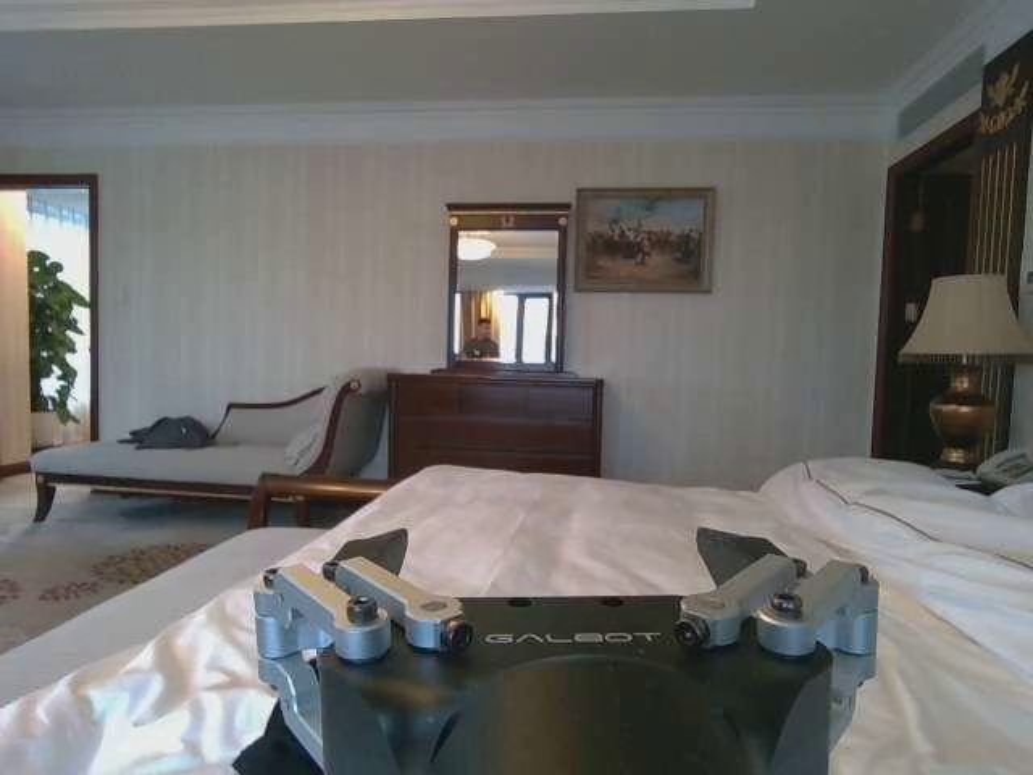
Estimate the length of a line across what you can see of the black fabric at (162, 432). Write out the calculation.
Real size ≈ 44.1 cm
Endpoints: (129, 432), (210, 432)
Apparent size = 210 - 129 = 81 px
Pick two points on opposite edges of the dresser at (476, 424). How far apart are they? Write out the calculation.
Real size ≈ 108.3 cm
Endpoints: (391, 424), (601, 424)
Apparent size = 601 - 391 = 210 px
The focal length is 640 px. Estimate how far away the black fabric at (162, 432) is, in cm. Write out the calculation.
Depth = focal length * real size / apparent size = 640 * 44.1 / 81 = 348.4 cm
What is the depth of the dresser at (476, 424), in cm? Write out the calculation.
Depth = focal length * real size / apparent size = 640 * 108.3 / 210 = 330.1 cm
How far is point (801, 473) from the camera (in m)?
1.624
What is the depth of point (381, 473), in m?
3.553
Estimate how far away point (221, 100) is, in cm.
359.7
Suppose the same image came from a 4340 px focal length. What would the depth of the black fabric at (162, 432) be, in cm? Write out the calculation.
Depth = focal length * real size / apparent size = 4340 * 44.1 / 81 = 2362.9 cm
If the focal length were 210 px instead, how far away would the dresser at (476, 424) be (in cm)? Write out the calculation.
Depth = focal length * real size / apparent size = 210 * 108.3 / 210 = 108.3 cm
